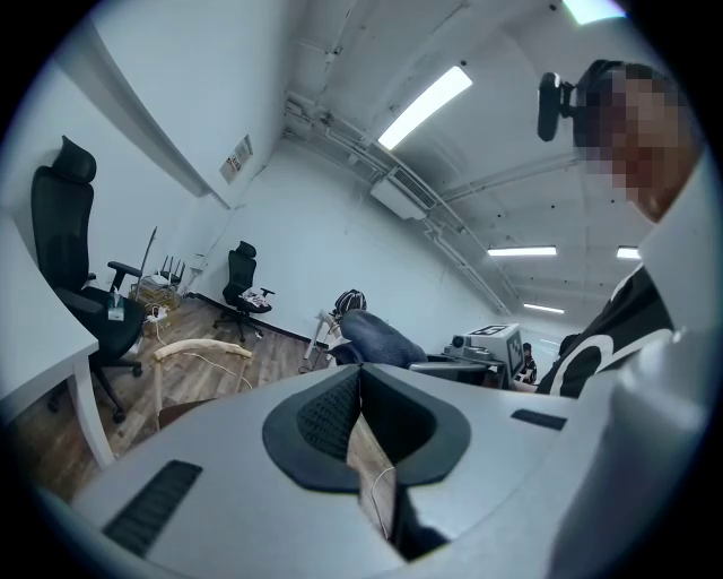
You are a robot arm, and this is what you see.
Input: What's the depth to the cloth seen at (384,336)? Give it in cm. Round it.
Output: 17 cm.
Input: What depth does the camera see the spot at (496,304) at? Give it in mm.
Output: 4862 mm.
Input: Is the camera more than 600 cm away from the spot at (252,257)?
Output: No.
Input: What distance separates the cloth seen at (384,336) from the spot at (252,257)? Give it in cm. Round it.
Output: 269 cm.
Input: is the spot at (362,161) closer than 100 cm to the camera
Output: No.
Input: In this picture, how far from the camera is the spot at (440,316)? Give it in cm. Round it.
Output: 391 cm.
